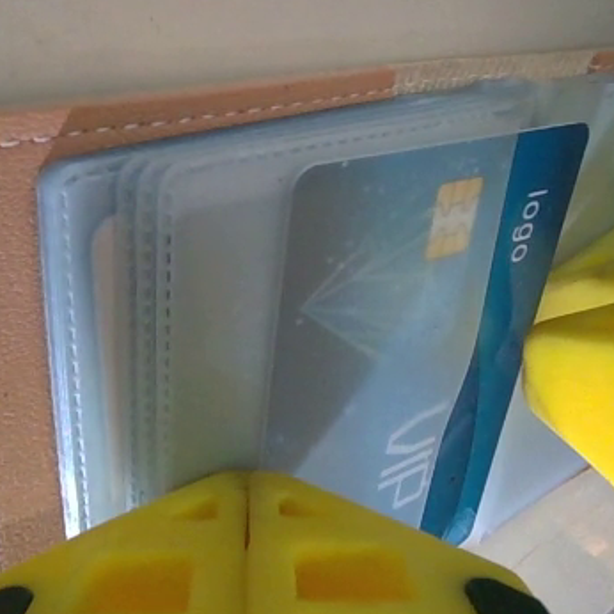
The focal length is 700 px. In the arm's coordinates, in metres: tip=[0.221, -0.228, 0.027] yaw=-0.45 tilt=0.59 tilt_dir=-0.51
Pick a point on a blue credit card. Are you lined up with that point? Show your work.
Blue credit card: at (419, 249)
Where the gripper would land: (200, 453)
Offset right in the picture: about 0.031 m
Offset up in the picture: about 0.028 m
Picture right, in the arm's axes = (cos(yaw), sin(yaw)) = (cos(-0.45), sin(-0.45)) = (0.900, -0.435)
Picture up, in the arm's axes = (-sin(yaw), cos(yaw)) = (0.435, 0.900)
Move = offset right * picture right + offset up * picture up = 0.031 * (0.900, -0.435) + 0.028 * (0.435, 0.900) = (0.040, 0.012) m
Goal = tip + move = (0.221, -0.228) + (0.040, 0.012) = (0.261, -0.216) m
Distance to move = sqrt(0.040^2 + 0.012^2) = 0.042 m
Lined up (within 0.02 m)? 0.042 >= 0.02, so no
